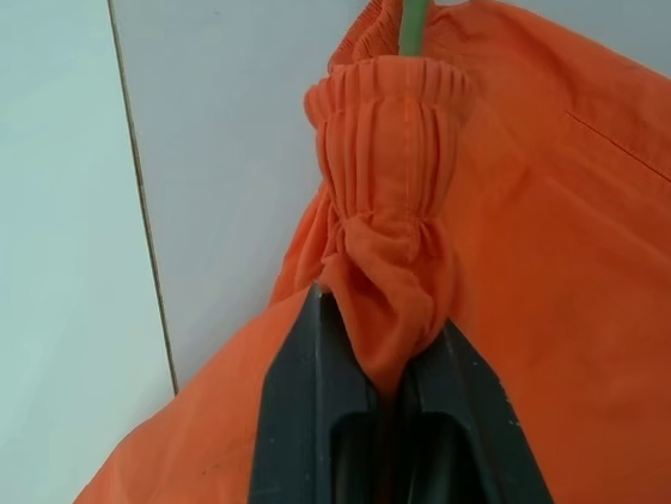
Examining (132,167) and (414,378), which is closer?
(414,378)

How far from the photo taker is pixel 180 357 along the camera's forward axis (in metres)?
0.272

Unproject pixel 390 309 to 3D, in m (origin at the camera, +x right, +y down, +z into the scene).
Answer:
(0.008, 0.009, 0.072)

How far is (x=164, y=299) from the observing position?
11.08 inches

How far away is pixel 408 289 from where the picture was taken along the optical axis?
0.071m

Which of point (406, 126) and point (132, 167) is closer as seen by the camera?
point (406, 126)

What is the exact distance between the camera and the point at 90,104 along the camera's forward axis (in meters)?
0.323

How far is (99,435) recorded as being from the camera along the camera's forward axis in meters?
0.278

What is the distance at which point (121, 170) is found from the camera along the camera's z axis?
307mm

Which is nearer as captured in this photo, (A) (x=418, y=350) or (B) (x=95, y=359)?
(A) (x=418, y=350)

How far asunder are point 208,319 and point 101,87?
187 millimetres

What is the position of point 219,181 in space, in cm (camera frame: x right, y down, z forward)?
(-7.1, -4.3, 28.5)

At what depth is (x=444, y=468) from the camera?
6.2cm

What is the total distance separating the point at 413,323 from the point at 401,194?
0.022m

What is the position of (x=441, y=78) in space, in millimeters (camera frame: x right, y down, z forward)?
(19, -30, 83)

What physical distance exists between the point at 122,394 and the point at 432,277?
0.262 meters

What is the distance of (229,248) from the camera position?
27.5 centimetres

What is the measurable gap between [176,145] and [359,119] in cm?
24.5

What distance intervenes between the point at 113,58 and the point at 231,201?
0.491ft

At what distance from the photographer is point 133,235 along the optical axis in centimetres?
29.6
